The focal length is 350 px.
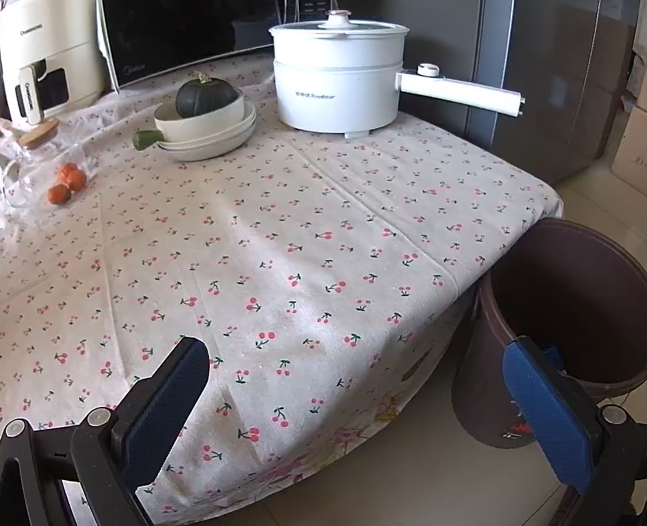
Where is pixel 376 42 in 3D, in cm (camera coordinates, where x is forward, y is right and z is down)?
(43.6, 7.0, -31.9)

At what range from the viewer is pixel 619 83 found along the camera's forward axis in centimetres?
82.0

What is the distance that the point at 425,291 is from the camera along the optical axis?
0.298 m

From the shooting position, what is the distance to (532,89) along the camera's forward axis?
56.7 cm

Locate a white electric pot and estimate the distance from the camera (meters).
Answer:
[341, 76], 0.465 meters

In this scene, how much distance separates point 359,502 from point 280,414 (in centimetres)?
30.6

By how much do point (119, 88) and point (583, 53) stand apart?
41.99 inches

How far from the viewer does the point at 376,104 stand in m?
0.514

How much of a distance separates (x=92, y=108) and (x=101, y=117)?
0.027 meters

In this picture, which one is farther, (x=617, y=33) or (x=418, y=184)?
(x=617, y=33)

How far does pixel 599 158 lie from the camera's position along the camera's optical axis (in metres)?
1.077

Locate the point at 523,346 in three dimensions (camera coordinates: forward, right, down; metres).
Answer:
(0.090, 0.058, 0.026)

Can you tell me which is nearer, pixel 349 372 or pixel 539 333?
pixel 349 372

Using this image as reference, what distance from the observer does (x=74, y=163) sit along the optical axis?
505mm

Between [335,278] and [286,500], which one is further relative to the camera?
[286,500]

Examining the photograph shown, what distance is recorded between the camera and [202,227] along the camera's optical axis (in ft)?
1.313

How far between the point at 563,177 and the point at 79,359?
1237 millimetres

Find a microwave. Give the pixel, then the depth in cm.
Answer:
(208,6), 49.0 cm

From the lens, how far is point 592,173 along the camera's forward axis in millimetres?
1001

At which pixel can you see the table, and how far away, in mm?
(266, 253), 355 mm

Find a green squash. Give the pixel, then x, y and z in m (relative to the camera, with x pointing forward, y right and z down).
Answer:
(202,98), at (0.472, -0.190, -0.245)
